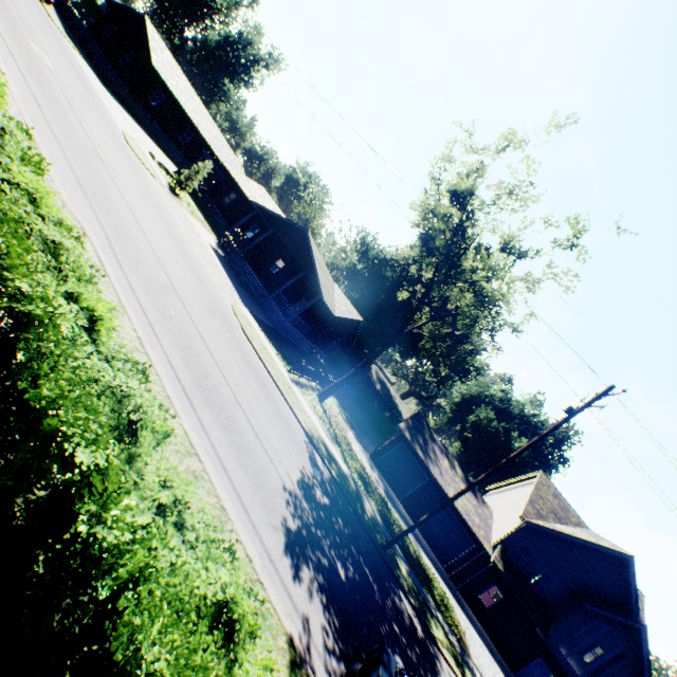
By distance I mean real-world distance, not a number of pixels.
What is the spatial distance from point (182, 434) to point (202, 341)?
519 cm

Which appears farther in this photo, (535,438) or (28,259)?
(535,438)

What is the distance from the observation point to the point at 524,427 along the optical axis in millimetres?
63688

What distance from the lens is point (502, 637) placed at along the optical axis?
2362 centimetres

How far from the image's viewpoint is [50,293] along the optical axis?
3.79m

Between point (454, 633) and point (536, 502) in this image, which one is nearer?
point (454, 633)

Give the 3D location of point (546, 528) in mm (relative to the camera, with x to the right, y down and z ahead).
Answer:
(14891, 13603, 24250)

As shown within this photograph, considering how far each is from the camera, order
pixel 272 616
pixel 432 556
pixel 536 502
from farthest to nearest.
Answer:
pixel 536 502
pixel 432 556
pixel 272 616

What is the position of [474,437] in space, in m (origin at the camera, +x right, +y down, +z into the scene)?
(23.11, 16.82, 57.56)

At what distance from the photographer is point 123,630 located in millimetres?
2496

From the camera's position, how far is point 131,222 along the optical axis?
42.6 feet

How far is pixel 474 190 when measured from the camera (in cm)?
1991

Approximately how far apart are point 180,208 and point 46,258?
22.2m

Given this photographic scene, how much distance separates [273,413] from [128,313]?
682cm

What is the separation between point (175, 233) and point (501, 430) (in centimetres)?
5575

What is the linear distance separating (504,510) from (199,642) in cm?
3230

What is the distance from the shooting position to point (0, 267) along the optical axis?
11.7 ft

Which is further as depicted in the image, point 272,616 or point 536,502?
point 536,502

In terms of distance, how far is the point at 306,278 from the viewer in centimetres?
3250

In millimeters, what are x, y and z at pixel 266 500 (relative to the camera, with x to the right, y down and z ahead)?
(-1855, 4156, 8664)

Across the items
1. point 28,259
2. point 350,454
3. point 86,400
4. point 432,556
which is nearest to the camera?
point 86,400

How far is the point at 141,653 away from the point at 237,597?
949mm

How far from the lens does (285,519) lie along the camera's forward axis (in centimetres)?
890
